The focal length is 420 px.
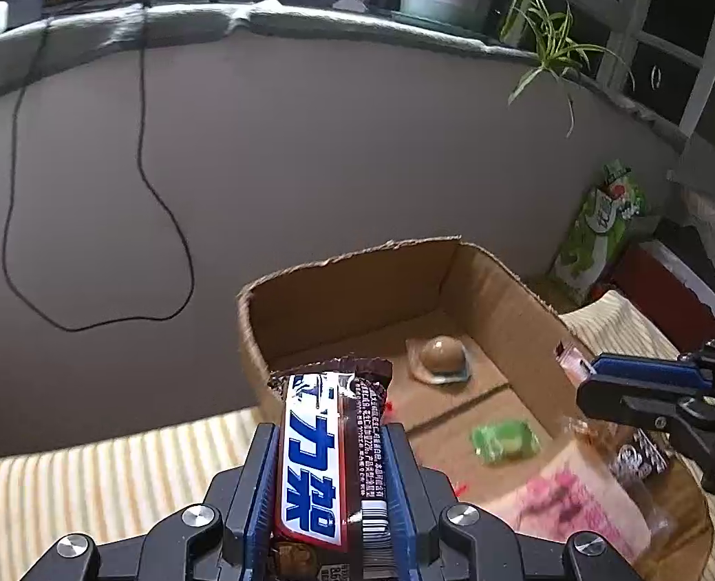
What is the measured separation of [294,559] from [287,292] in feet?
0.53

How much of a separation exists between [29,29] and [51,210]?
19.9 centimetres

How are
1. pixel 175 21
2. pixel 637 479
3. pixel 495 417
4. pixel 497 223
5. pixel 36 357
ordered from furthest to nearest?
pixel 497 223 → pixel 36 357 → pixel 175 21 → pixel 495 417 → pixel 637 479

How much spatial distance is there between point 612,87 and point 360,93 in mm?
1834

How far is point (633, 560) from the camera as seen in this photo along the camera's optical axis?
145 millimetres

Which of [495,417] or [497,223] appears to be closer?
[495,417]

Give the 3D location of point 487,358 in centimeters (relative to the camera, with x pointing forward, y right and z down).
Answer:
(28.5, 9.2, 4.7)

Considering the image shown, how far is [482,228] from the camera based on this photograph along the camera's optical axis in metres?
0.71

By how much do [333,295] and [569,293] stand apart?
77.6 cm

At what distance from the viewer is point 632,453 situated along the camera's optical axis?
0.19 meters

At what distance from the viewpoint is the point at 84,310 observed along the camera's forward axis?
443 mm

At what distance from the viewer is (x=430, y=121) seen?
523 mm

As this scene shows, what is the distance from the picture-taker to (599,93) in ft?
2.01

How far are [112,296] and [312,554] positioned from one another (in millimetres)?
471

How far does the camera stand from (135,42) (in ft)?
1.00

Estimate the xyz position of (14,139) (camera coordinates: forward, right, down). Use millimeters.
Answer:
(294, -331, -159)

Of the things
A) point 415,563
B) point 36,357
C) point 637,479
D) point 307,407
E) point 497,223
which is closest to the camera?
point 415,563

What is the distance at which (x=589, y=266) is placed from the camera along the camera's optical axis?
80.4 cm

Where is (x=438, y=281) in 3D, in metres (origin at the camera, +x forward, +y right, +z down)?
(0.303, 0.058, -0.007)

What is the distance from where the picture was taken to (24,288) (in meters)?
0.38

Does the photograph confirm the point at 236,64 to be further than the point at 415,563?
Yes

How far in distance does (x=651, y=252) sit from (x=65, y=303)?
1.01m

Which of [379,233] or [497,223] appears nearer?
[379,233]
